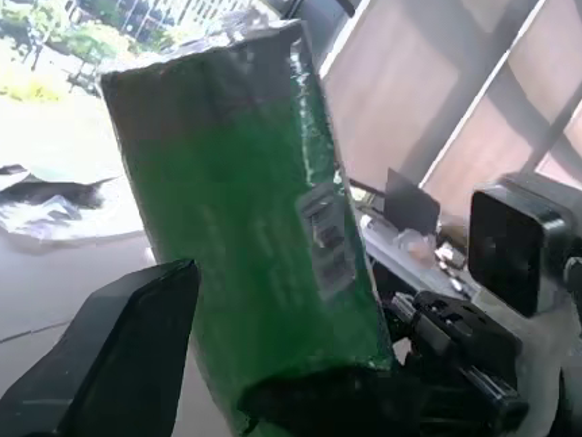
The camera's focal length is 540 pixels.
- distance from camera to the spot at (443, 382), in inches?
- 7.1in
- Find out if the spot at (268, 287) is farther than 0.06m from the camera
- yes
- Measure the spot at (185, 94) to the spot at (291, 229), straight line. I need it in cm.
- 4.0cm
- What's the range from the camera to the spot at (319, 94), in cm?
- 14.1cm
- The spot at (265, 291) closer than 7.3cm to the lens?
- no
